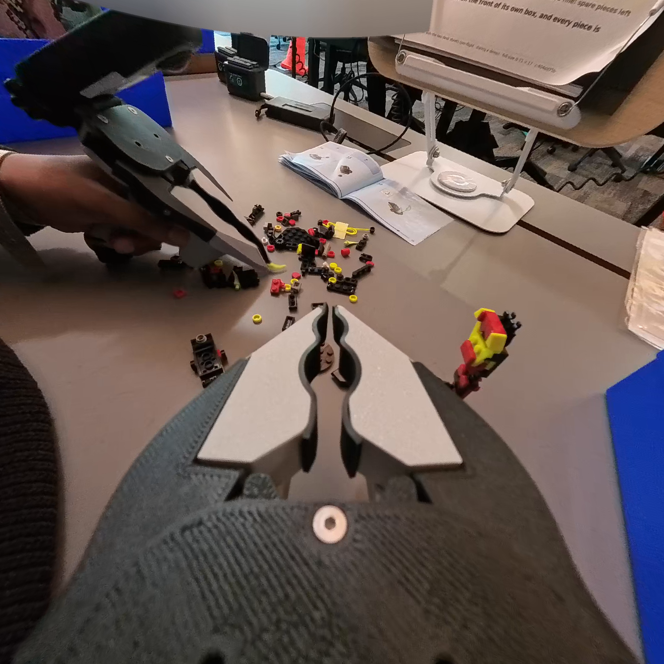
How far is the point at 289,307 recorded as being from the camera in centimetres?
26.0

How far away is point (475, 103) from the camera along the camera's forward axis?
0.314 metres

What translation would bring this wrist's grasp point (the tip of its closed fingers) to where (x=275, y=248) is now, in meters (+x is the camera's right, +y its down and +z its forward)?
(-0.064, -0.080, 0.162)

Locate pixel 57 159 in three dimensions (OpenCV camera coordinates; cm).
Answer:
(-19.9, -12.5, 20.2)

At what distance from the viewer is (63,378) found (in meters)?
0.200

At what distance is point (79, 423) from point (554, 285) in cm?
47.1

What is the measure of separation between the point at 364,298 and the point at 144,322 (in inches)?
7.86

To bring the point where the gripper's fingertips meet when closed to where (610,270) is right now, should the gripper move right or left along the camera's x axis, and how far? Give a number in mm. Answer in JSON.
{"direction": "right", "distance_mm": 365}

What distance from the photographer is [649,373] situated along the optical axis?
0.208m

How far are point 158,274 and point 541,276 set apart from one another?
429 mm

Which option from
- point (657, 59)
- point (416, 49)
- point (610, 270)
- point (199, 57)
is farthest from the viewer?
point (199, 57)

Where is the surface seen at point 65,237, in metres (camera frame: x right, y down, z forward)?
(-0.276, -0.098, 0.288)

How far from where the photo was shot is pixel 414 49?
33.1cm

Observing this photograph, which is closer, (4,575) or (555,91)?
(4,575)

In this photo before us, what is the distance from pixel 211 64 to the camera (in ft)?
2.268

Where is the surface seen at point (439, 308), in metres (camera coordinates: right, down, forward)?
(0.110, -0.024, 0.287)

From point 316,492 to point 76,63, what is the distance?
0.294m

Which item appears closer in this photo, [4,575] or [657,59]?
[4,575]

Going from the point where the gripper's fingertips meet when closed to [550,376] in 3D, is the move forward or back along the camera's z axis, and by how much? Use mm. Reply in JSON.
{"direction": "forward", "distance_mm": 98}

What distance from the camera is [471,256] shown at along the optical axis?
13.79 inches

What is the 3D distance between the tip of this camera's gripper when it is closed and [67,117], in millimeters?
214

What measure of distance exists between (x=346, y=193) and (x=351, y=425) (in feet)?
1.310

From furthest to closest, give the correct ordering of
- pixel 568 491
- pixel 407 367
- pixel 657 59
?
pixel 657 59
pixel 568 491
pixel 407 367

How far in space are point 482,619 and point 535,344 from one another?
0.962 ft

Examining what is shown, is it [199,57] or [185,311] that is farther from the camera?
[199,57]

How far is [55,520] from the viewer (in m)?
0.152

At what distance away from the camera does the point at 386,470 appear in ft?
0.223
